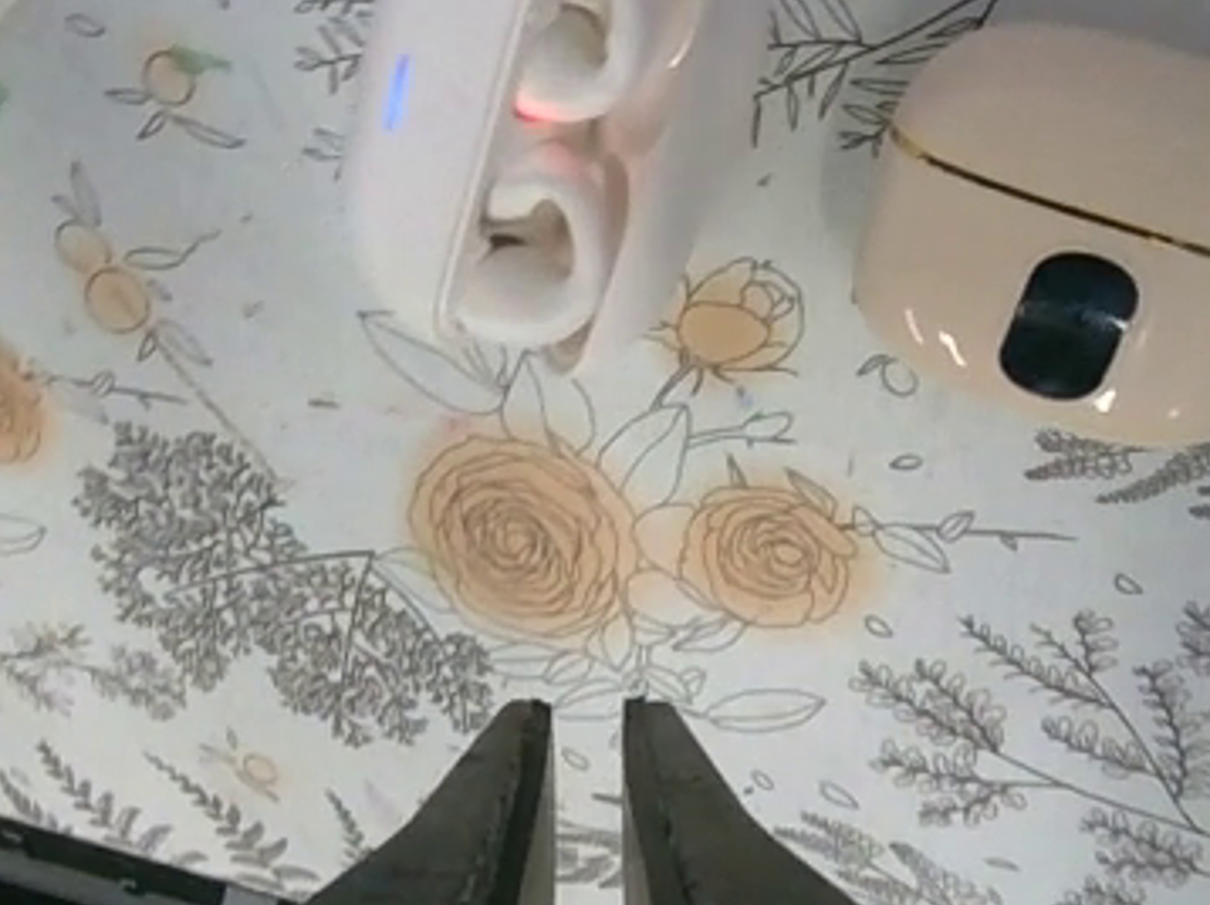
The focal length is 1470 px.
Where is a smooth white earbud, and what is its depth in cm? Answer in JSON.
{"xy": [532, 288], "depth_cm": 19.1}
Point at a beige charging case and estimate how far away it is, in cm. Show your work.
Location: (1120, 194)
Edges: (1040, 416), (1173, 51)
Apparent span = sqrt((1173 - 1040)**2 + (416 - 51)**2) = 388 px
Physical span ~ 4.2 cm
Depth = focal length * physical span / apparent span = 1470 * 4.2 / 388 = 15.9 cm
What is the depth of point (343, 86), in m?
0.21
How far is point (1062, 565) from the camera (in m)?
0.21
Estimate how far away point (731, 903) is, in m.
0.09
